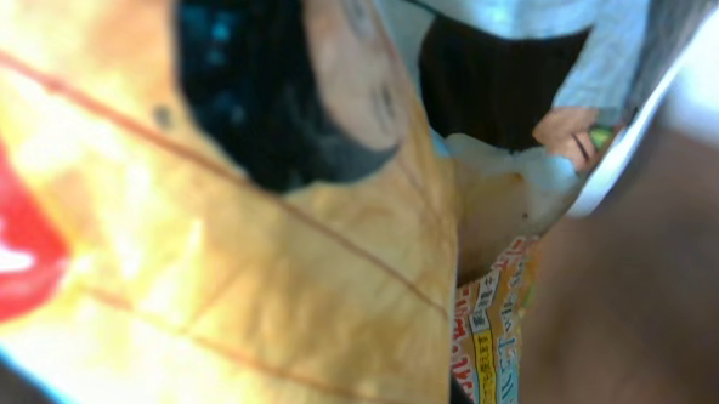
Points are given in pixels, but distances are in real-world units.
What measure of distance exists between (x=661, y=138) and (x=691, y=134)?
23mm

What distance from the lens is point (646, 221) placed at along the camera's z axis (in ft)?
1.05

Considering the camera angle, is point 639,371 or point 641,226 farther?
point 641,226

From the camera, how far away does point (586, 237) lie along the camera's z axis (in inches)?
12.71

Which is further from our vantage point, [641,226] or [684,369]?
[641,226]

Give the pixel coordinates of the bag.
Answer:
(221, 306)

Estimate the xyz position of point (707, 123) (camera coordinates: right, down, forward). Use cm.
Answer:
(29.8, -6.8, 33.2)

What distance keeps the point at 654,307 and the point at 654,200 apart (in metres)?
0.09

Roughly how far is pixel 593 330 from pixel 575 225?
3.46 inches

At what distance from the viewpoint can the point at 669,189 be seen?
0.33 metres

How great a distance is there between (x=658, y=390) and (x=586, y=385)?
4.6cm

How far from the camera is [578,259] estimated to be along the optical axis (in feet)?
1.03

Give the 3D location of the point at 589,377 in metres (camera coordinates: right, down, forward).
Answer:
(0.162, 0.124, 0.272)

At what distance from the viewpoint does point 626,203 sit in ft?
1.09

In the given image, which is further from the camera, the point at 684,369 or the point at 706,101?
the point at 706,101

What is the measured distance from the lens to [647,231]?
31.6 centimetres

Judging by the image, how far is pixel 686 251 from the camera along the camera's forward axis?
304 mm

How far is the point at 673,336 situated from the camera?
0.28 m
